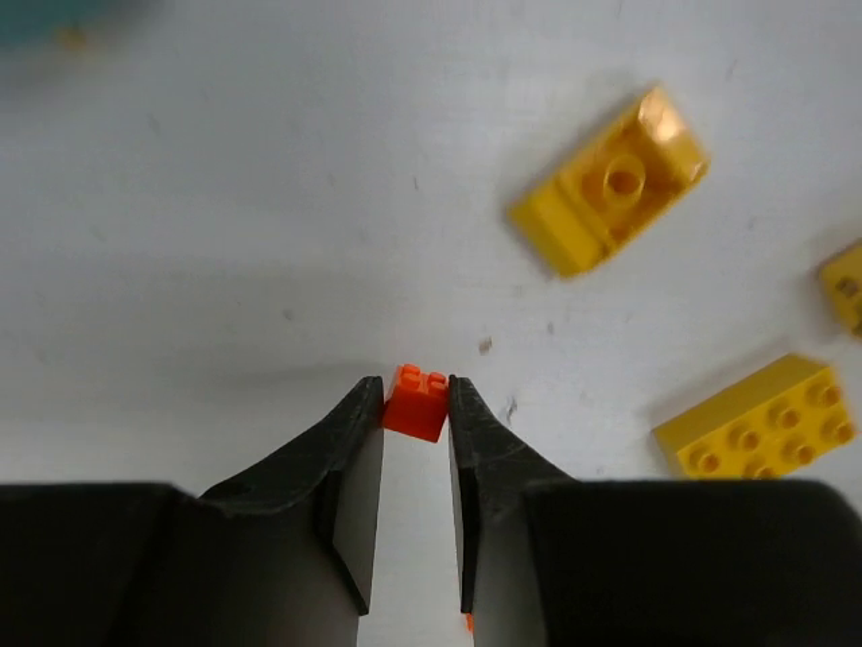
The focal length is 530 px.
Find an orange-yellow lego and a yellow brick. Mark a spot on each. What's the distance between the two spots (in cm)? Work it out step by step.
Orange-yellow lego: pixel (648, 161), depth ≈ 16.5 cm
Yellow brick: pixel (779, 418), depth ≈ 18.6 cm
Difference across the image ≈ 10.1 cm
Depth difference = 18.6 - 16.5 = 2.1 cm
Straight-line distance = √(difference across the image² + depth difference²) = √(10.1² + 2.1²) = 10.3 cm
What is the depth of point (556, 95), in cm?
17.7
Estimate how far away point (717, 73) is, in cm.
18.0
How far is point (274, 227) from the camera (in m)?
0.18
